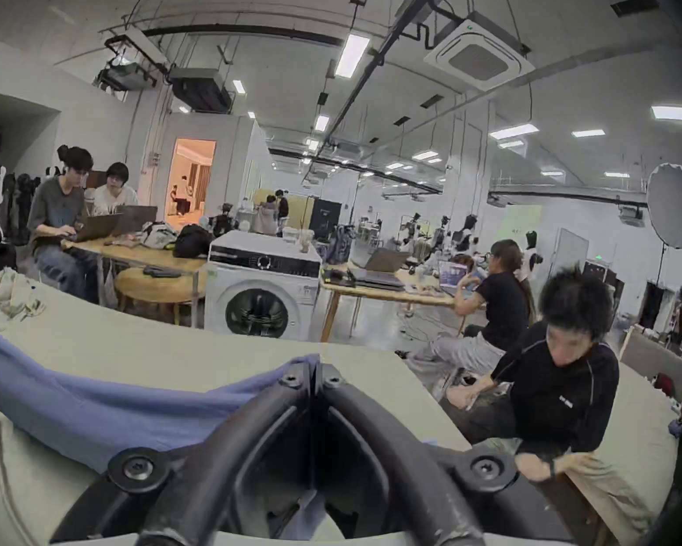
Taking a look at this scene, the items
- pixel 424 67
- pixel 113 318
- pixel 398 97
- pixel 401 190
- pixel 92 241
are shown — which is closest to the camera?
pixel 113 318

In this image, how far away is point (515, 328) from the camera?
109.9 cm

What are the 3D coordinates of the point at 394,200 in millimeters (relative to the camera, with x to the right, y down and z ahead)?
(1797, -2357, 7897)

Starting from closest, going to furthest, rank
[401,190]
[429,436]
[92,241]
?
[429,436] < [92,241] < [401,190]

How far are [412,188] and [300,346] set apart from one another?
796.5 centimetres

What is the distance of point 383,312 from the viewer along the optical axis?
322.1 centimetres

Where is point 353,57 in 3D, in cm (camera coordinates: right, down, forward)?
(28.3, -301.7, 265.9)

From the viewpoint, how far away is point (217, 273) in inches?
45.25

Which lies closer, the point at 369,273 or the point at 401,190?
the point at 369,273

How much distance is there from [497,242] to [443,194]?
539.6 cm

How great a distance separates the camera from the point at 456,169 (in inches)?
221.65

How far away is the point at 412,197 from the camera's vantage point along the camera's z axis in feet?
25.465

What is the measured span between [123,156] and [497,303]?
6.927 meters

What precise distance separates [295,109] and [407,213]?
5036 mm

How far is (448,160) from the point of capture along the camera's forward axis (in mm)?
5931

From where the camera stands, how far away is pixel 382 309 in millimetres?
3284

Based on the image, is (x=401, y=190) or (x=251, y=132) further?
(x=401, y=190)

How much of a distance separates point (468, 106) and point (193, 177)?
6892 millimetres

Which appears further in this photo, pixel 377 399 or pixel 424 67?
pixel 424 67

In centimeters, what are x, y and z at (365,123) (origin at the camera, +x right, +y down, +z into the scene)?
(98.6, -511.2, 760.0)

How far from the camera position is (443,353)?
55.78 inches

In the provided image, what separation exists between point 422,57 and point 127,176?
5.995m

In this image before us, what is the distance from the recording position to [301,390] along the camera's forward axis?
90 millimetres
